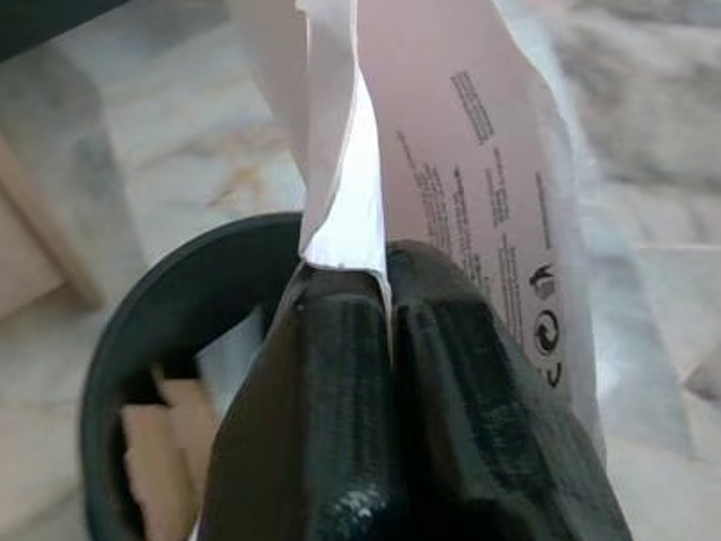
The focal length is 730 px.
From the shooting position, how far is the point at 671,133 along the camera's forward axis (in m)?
0.85

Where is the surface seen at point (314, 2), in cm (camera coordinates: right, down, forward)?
(-0.6, -3.6, 9.4)

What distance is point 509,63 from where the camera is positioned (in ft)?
0.37

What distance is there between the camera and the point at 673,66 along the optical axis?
2.877ft

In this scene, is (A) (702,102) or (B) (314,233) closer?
(B) (314,233)

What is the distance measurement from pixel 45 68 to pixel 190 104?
182 millimetres

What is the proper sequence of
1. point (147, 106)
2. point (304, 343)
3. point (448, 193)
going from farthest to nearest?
1. point (147, 106)
2. point (448, 193)
3. point (304, 343)

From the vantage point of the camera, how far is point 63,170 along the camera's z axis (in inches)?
30.62

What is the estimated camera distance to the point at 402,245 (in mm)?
88

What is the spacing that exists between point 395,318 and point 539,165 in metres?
0.05

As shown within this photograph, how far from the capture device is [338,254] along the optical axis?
7.8 cm

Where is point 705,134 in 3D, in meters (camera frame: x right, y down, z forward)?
(0.402, -0.160, 0.856)

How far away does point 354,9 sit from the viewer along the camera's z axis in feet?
0.29

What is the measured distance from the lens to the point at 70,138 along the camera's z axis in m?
0.79

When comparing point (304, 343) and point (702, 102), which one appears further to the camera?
point (702, 102)

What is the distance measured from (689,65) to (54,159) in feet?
2.50

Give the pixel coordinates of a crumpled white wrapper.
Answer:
(425, 133)

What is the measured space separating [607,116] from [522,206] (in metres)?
0.80
